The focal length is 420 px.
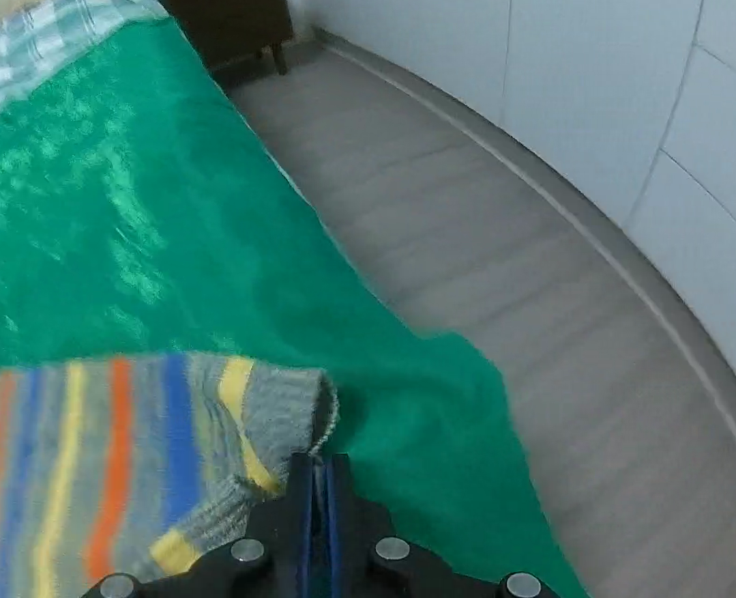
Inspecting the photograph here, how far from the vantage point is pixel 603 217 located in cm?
76.3

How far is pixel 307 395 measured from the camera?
0.123m

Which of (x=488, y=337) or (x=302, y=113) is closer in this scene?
(x=488, y=337)

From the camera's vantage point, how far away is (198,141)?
0.223 m

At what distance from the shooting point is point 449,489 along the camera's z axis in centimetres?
11.9

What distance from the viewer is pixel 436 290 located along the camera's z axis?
0.735 metres

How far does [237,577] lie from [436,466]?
7.4cm

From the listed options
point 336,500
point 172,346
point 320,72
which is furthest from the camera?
point 320,72

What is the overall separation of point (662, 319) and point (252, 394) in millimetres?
804

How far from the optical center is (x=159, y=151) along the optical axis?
8.63 inches

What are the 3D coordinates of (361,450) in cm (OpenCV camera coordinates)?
(-0.1, 4.6, 12.1)

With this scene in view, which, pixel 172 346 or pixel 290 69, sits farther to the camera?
pixel 290 69

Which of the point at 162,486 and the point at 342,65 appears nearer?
the point at 162,486

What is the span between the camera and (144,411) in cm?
12.8

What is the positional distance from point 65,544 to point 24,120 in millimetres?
568

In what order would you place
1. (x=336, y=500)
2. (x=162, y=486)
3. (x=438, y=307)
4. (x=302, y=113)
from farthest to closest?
(x=302, y=113)
(x=438, y=307)
(x=162, y=486)
(x=336, y=500)

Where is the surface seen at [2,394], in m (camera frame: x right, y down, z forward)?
(-0.172, 0.039, 0.139)

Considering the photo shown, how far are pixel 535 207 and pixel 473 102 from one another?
1.131 feet

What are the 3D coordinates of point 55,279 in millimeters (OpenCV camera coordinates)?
(-163, -16, 177)

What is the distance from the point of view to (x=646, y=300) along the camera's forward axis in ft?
2.248

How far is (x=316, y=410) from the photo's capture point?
0.122 meters

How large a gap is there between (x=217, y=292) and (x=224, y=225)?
37 mm
